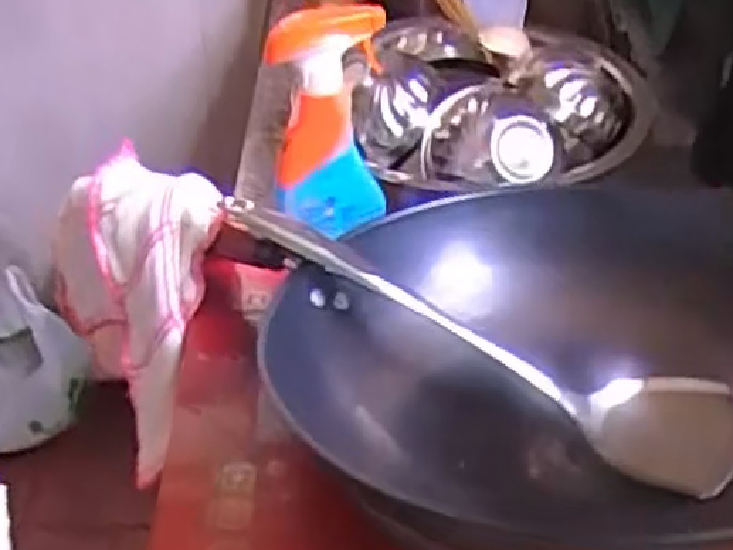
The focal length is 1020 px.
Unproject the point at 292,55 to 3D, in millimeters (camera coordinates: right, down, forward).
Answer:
(-54, -160, 745)

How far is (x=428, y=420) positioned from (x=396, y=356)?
46 millimetres

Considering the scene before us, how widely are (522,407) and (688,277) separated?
0.150 metres

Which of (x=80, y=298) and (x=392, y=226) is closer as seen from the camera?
(x=392, y=226)

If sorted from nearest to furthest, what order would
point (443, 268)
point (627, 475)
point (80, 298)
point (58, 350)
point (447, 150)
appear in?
1. point (627, 475)
2. point (443, 268)
3. point (80, 298)
4. point (447, 150)
5. point (58, 350)

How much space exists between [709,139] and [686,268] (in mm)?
567

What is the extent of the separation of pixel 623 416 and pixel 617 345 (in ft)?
0.197

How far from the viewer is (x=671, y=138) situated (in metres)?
1.104

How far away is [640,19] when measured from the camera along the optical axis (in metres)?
1.342

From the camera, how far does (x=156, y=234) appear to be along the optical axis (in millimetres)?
699

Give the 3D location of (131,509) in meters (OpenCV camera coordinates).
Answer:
(-0.381, 0.380, 1.665)

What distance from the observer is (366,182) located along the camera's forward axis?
82.3cm

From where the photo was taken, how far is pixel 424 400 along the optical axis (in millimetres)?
664

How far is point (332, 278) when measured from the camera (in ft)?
2.200

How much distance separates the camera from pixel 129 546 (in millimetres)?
1660

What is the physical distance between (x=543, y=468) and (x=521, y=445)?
1.9cm

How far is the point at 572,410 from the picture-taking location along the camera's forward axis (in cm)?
65.3

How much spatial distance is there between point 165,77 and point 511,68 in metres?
0.865

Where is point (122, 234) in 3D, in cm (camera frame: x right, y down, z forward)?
(-17.2, -2.8, 71.9)

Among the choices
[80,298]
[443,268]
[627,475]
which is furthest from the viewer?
[80,298]

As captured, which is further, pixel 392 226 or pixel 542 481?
pixel 392 226

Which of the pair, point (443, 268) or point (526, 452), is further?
point (443, 268)

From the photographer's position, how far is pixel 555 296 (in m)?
0.723
